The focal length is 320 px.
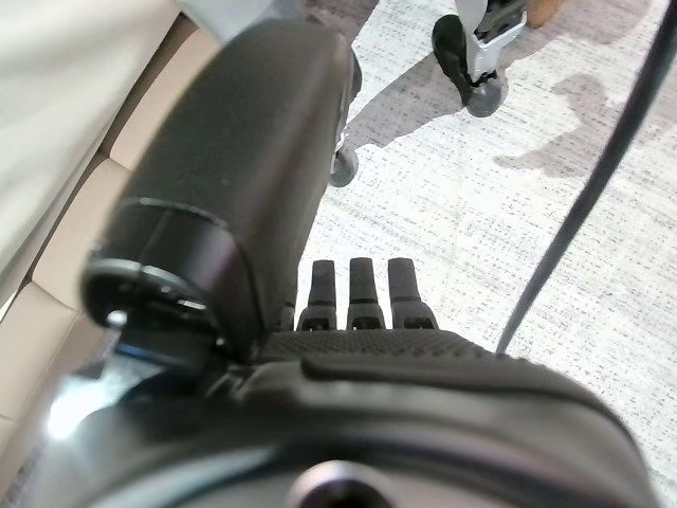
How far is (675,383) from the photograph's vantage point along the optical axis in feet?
1.952

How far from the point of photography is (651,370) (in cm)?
60.3

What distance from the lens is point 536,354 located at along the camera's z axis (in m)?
0.633

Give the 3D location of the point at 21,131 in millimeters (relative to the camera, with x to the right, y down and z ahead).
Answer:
(-354, -145, 387)

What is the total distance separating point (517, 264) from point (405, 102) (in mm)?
399

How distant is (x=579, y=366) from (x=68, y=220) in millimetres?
944

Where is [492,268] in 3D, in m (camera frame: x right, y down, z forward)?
(0.360, 0.034, 0.646)

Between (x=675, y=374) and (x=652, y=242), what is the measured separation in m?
0.256

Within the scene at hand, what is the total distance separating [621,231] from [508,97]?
1.098 feet

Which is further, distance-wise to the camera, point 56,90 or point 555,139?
point 555,139

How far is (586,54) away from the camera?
616mm

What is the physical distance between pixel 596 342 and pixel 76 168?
0.944 meters

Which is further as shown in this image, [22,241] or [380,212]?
[380,212]

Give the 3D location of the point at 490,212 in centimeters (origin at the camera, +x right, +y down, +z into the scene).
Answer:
(35.6, -7.9, 64.6)

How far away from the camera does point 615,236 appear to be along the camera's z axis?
608mm

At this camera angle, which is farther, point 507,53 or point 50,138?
point 507,53

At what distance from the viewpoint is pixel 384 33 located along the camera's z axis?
67.9 cm

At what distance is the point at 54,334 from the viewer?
555mm

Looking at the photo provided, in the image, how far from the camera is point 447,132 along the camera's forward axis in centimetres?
65.8

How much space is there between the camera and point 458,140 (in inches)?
25.81

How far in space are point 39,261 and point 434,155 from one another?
73.2 cm
